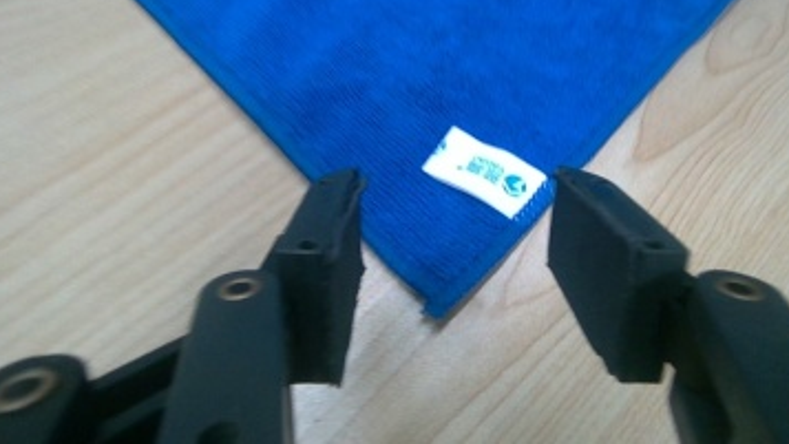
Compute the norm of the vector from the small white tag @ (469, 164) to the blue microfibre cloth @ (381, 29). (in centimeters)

7.2 centimeters

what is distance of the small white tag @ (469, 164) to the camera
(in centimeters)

15.9 centimeters

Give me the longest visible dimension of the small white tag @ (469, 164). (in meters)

0.035 meters

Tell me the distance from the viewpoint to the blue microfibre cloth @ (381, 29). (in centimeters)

19.3 centimeters

